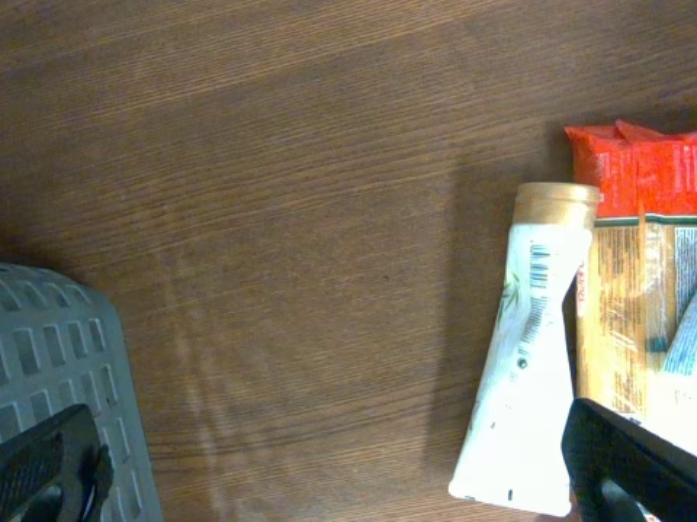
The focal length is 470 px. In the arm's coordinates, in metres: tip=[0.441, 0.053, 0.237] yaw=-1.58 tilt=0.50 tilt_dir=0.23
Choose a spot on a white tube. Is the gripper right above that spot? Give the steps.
White tube: pixel (511, 473)
Where the gripper would land: (376, 318)
Gap right in the picture ≈ 0.090 m
Gap up in the picture ≈ -0.098 m
Picture right, in the arm's axes = (cos(yaw), sin(yaw)) = (cos(-1.58), sin(-1.58)) = (-0.009, -1.000)
Picture up, in the arm's axes = (-sin(yaw), cos(yaw)) = (1.000, -0.009)
Move = gap right × picture right + gap up × picture up = 0.090 × (-0.009, -1.000) + (-0.098) × (1.000, -0.009) = (-0.099, -0.089) m
New position = tip + move = (0.441, 0.053) + (-0.099, -0.089) = (0.342, -0.036) m
Length of the move = √((-0.099)² + (-0.089)²) = 0.133 m
Lined up (within 0.02 m)? 0.133 ≥ 0.02, so no
